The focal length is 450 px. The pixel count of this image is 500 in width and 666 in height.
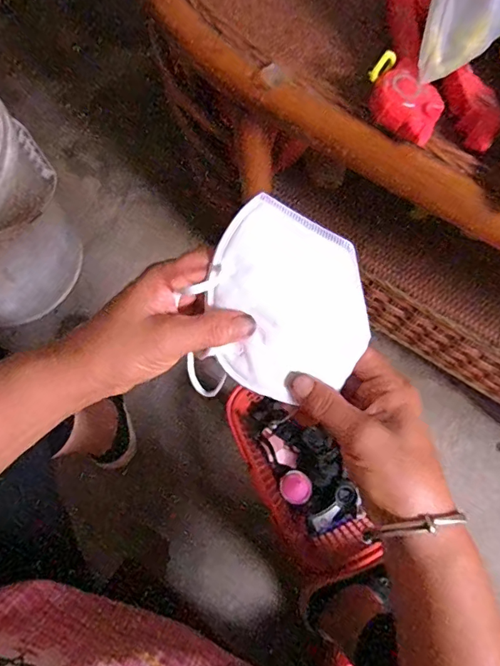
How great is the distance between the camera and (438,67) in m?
0.314

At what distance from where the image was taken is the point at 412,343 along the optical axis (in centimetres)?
65.4

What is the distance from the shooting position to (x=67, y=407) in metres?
0.290

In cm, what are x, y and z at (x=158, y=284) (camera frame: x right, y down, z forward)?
(-5.6, -3.0, 27.9)

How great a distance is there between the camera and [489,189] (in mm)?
315

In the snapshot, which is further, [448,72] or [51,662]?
[448,72]

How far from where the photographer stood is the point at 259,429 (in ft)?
2.369

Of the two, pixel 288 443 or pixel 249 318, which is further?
pixel 288 443

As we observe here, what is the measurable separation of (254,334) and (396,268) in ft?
0.989

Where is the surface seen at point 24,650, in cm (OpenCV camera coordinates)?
(-12.7, 17.9, 26.2)

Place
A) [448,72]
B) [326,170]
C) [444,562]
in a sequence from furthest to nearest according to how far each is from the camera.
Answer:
[326,170], [448,72], [444,562]

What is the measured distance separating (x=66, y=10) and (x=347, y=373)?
36.80 inches

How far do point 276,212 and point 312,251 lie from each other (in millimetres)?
32

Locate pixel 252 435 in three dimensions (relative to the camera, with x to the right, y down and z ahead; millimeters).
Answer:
(5, 162, 722)

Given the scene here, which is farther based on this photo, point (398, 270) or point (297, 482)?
point (297, 482)

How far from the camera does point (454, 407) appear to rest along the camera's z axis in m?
0.752

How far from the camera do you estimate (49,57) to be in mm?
884

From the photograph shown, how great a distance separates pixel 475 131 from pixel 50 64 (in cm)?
88.5

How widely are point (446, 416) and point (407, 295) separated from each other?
1.026ft

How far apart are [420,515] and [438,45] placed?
0.305 metres

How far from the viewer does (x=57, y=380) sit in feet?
0.885

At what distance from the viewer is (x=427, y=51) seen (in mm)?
306

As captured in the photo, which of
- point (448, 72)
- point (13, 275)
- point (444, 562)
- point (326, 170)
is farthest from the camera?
point (13, 275)
